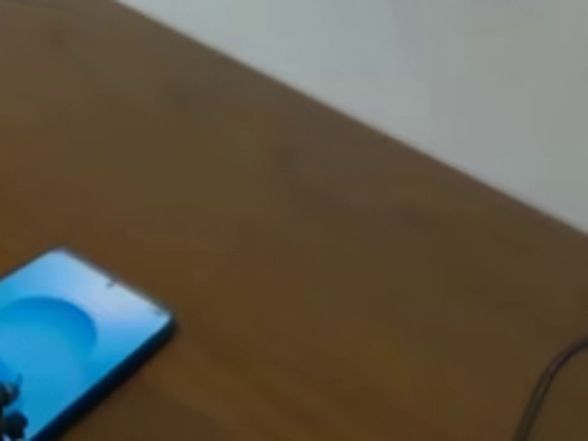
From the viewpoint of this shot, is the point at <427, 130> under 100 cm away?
yes
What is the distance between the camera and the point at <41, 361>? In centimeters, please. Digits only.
36.0
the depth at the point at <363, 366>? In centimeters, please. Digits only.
42.7
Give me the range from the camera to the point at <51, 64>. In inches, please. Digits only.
23.8
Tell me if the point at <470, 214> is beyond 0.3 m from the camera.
yes
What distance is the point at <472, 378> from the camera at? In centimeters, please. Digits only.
44.0
